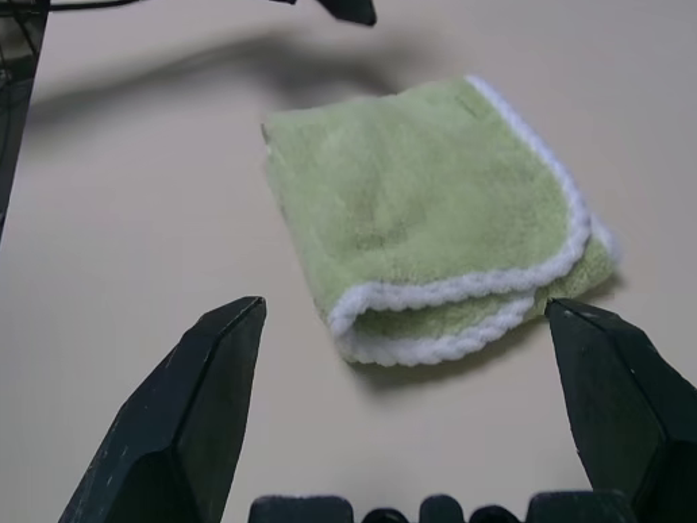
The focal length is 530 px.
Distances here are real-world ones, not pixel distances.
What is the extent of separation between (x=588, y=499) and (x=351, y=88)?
30.2 centimetres

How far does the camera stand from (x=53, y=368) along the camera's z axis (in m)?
0.196

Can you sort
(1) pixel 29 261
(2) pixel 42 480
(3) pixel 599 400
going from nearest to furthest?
(3) pixel 599 400, (2) pixel 42 480, (1) pixel 29 261

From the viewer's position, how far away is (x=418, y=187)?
24.2 cm

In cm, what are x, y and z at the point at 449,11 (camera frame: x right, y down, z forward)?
(7.7, -19.0, 40.6)

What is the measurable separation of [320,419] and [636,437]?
11.3cm

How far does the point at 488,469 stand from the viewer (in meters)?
0.162

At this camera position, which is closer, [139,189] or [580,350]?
[580,350]

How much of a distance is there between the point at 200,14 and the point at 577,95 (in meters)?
0.307

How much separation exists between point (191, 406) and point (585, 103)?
0.948ft

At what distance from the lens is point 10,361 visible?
0.200 meters

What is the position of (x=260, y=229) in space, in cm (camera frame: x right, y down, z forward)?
(-4.0, -1.5, 24.5)

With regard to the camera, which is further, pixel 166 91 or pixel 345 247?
pixel 166 91

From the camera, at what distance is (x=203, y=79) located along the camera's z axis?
1.178 feet

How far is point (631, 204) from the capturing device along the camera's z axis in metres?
0.233

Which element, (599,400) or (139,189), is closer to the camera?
(599,400)

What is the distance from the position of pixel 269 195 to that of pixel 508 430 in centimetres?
15.5

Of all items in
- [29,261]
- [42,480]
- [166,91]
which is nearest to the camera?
[42,480]

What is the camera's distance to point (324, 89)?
0.332 metres

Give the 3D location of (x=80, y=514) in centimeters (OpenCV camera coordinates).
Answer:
(-3.4, 3.2, 6.6)

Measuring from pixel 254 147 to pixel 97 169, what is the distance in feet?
0.283

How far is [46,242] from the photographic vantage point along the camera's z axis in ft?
0.818

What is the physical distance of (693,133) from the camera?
0.270 meters
